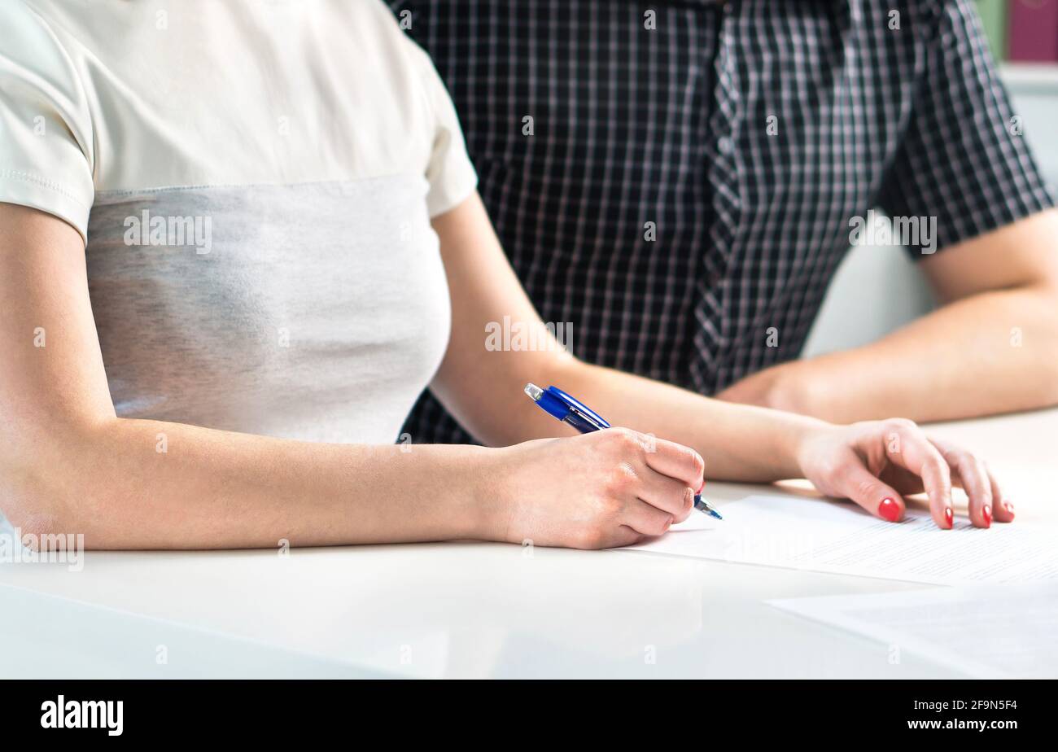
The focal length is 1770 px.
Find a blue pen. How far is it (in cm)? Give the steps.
Pixel: (585, 422)
Endpoints: (526, 384), (723, 518)
Apparent span = √((723 − 526)² + (518 − 384)²) = 238 px
True span ≈ 12.3 cm
Distance = focal length × true span ÷ apparent span = 1770 × 12.3 ÷ 238 = 91.5 cm
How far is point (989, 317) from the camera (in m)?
1.332
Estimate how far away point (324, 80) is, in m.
1.038
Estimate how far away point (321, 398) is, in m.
1.015
